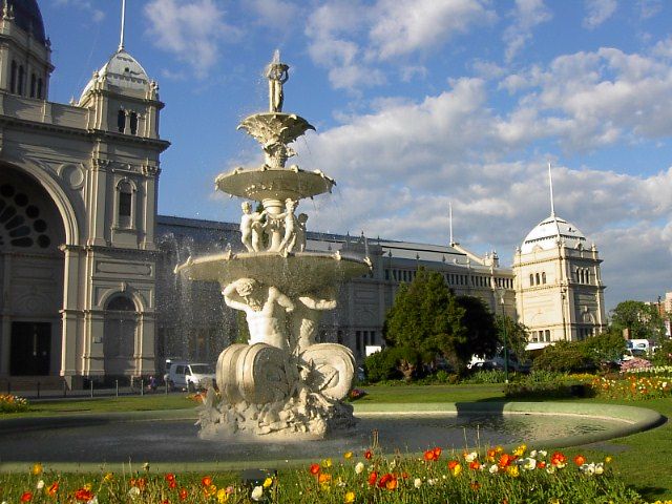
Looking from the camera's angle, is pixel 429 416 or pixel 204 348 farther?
pixel 204 348

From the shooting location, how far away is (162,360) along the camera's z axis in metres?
46.8

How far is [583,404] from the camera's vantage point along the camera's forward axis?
1395cm

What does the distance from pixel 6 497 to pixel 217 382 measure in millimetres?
5798

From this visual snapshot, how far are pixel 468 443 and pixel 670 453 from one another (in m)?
2.93

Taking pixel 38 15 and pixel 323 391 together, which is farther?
pixel 38 15

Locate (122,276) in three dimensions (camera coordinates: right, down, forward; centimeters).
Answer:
(-1323, 153, 4144)

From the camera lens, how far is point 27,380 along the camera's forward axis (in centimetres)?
3856

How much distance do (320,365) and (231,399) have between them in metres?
1.59

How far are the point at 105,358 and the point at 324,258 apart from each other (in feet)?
105

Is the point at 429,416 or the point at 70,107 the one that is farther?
the point at 70,107

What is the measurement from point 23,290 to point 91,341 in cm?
579

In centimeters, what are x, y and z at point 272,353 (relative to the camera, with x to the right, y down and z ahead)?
(-103, 165, 1090)

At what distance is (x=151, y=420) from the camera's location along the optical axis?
15094 millimetres

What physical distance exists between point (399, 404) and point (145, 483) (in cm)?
1116

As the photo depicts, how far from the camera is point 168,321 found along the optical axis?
48.3 meters

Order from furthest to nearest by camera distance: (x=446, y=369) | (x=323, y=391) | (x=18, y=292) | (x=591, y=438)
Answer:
(x=446, y=369), (x=18, y=292), (x=323, y=391), (x=591, y=438)

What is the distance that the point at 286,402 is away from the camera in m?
10.9

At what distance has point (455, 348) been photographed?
43.8m

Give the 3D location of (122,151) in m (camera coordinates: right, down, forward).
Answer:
(-13.60, -6.38, 42.62)

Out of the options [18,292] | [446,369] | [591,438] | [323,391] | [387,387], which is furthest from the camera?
[446,369]

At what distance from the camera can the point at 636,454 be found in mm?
7766

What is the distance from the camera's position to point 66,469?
677 cm
